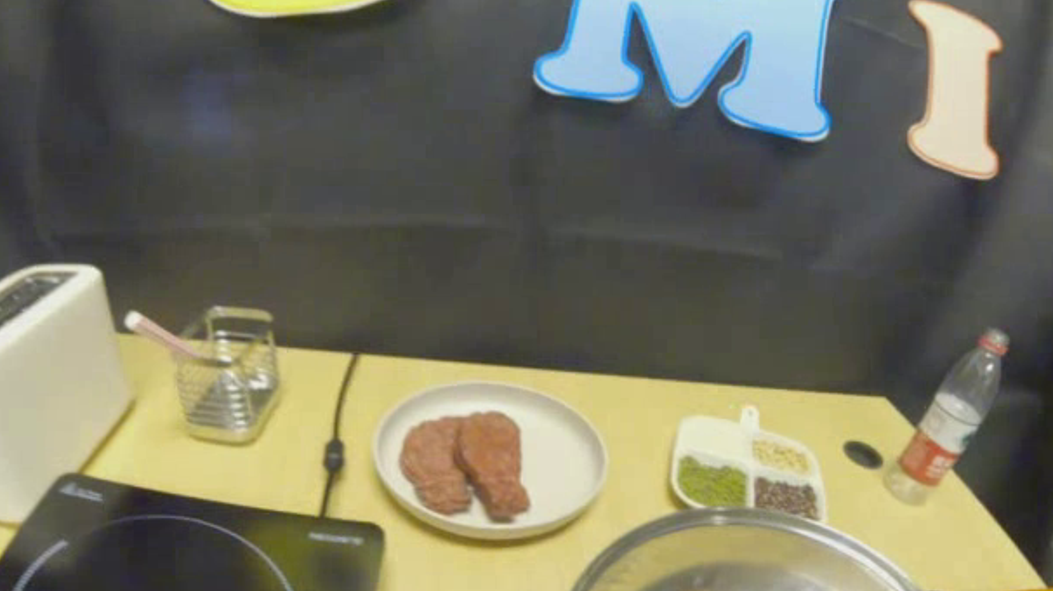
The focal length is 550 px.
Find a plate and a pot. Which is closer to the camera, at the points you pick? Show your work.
Plate: pixel (563, 451), depth ≈ 55.6 cm
Pot: pixel (756, 555), depth ≈ 39.8 cm
Comparison: 39.8 < 55.6
Closer to the camera: pot
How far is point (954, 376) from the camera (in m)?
0.52
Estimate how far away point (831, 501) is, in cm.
54.3
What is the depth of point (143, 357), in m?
0.61
